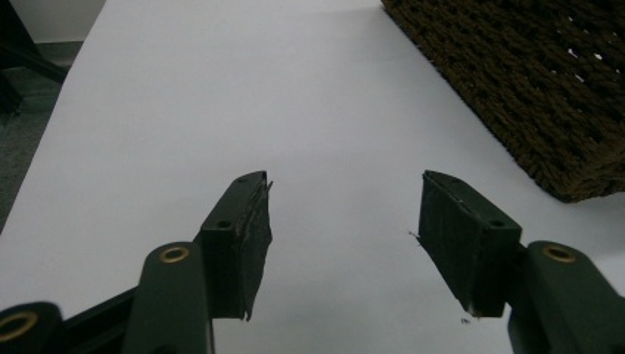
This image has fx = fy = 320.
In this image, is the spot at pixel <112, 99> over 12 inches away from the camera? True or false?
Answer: False.
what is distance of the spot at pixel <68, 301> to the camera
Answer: 5.3 inches from the camera.
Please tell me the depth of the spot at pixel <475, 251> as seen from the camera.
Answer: It's 3.0 inches away.
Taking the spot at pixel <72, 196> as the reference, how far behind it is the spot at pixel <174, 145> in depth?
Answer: It's 1.0 inches deeper.
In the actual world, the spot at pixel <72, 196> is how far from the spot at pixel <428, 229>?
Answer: My estimate is 6.9 inches.
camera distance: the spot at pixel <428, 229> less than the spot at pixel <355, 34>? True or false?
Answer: True.
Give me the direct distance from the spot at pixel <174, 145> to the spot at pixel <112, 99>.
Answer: ~2.7 inches
